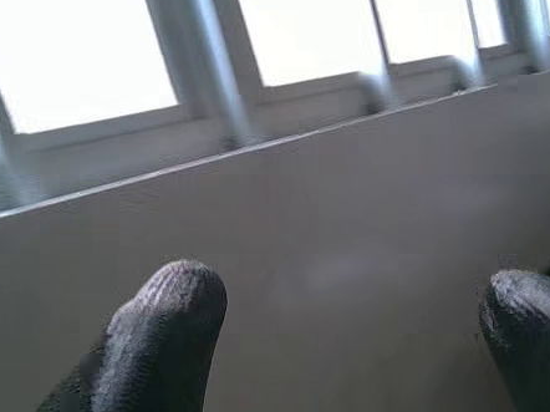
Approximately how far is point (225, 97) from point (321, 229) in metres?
0.147

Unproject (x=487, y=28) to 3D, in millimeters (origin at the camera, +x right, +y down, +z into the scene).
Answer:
(331, -278, 768)

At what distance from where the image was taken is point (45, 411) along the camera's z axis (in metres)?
0.064

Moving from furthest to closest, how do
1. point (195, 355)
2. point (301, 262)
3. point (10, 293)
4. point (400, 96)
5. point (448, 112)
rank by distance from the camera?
point (400, 96) → point (448, 112) → point (301, 262) → point (10, 293) → point (195, 355)

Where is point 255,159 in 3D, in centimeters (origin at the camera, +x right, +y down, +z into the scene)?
(-1.4, -3.5, 39.6)

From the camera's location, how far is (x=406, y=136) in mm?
490

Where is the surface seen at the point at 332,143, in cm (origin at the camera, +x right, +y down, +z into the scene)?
(5.1, -5.4, 43.8)

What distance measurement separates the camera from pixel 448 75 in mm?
678

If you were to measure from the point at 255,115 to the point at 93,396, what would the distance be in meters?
0.450

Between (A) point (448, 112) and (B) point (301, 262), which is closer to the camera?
(B) point (301, 262)

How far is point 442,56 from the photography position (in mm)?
680

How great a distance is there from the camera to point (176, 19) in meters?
0.458

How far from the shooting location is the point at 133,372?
6.7 cm

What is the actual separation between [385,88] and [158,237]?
32.8 centimetres

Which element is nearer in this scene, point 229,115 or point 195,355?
point 195,355

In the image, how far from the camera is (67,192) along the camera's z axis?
15.81 inches

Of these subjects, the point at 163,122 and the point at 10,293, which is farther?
the point at 163,122

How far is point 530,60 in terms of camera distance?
796 mm

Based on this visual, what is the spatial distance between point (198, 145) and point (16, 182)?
0.485 ft

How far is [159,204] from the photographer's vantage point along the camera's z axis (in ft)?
1.152

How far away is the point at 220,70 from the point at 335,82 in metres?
0.156

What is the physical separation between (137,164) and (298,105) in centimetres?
18.2

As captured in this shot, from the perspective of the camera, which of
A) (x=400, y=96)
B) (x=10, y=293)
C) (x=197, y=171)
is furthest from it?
(x=400, y=96)
